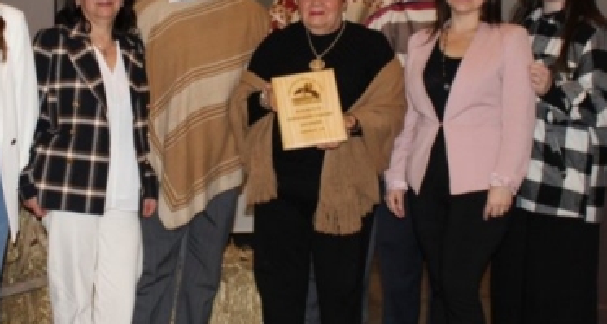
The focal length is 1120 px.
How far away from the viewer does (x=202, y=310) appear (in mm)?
4235

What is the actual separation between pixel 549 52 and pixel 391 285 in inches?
43.0

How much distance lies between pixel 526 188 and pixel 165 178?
126 cm

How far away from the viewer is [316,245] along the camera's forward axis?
3.91 m

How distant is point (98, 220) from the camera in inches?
147

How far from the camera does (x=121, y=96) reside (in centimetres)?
376

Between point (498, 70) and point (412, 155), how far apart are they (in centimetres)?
43

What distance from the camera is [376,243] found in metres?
4.37

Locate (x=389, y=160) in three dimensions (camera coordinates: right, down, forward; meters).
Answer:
(0.31, -0.01, 4.01)

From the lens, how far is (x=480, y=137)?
374cm

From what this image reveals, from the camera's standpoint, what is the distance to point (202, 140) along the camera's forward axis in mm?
4003

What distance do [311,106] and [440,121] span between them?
17.8 inches

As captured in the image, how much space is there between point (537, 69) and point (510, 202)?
17.9 inches

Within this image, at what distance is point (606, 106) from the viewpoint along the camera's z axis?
12.7 ft

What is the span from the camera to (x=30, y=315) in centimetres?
471

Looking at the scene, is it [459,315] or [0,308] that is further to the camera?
[0,308]

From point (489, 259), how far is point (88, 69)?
1.50 m

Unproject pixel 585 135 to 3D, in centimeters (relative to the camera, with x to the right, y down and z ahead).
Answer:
(97, -9, 392)

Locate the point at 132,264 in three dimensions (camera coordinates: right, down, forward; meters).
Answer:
(-0.58, 0.35, 3.82)
